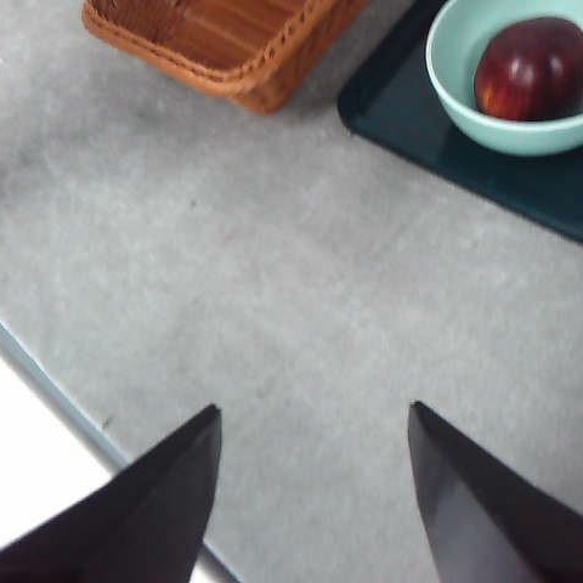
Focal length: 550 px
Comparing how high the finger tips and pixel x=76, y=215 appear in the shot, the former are lower.
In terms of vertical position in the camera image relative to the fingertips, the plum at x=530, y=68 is further up.
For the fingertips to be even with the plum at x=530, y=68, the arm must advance 8.3 inches.
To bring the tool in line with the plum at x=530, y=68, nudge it right.
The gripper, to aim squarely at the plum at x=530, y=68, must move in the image up.
